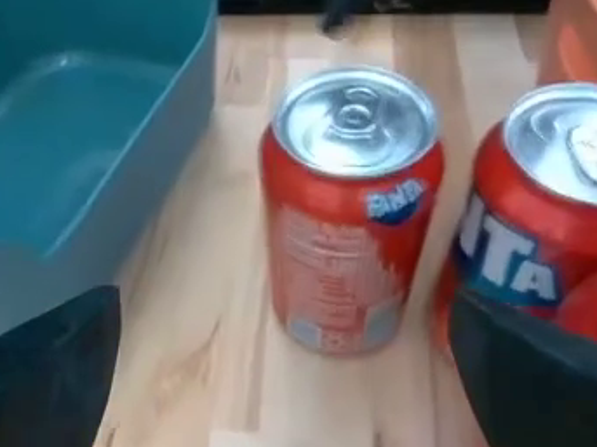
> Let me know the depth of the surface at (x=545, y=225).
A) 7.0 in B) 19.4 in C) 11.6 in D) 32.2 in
A) 7.0 in
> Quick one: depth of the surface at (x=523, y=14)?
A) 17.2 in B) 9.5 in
A) 17.2 in
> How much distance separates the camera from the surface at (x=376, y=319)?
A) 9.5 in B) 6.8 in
A) 9.5 in
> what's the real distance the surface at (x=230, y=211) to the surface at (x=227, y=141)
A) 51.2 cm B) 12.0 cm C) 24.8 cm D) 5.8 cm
D) 5.8 cm
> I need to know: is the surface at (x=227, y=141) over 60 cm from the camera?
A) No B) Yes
A) No
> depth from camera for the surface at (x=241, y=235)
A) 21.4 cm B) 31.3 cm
B) 31.3 cm
